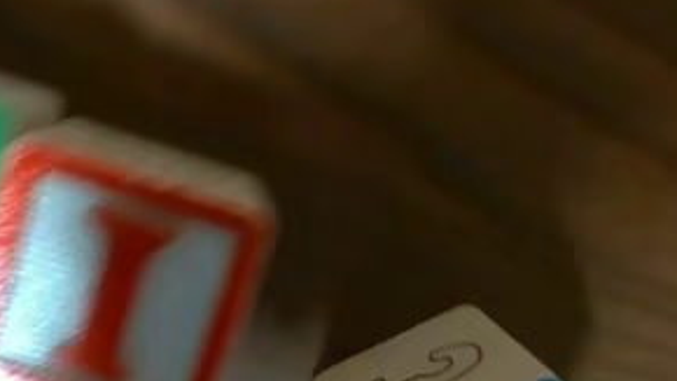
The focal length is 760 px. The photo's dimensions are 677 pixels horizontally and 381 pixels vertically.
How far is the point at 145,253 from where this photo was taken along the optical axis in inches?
3.27

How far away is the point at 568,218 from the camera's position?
0.124 m

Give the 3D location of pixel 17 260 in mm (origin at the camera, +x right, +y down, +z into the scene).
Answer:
(-36, 8, 81)

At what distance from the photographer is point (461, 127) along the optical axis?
0.119m

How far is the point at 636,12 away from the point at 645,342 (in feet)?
0.174

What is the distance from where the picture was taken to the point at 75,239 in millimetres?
82

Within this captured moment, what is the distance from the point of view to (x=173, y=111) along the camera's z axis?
4.37 inches

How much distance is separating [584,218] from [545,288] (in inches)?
0.50

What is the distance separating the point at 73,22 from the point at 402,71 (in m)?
0.049

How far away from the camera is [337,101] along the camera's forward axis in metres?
0.115

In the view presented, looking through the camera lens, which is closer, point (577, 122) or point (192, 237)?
point (192, 237)

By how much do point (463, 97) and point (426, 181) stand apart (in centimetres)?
1.4

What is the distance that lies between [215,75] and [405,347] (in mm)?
50

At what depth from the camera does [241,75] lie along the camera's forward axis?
0.368 ft

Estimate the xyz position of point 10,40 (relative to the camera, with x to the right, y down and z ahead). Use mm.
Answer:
(-47, -21, 106)

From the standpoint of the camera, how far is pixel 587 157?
0.123 metres

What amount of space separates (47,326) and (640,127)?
9.3 centimetres

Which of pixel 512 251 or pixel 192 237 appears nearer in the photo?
pixel 192 237

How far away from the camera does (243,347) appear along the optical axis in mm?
118

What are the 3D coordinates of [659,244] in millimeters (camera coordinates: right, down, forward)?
(52, 9, 127)
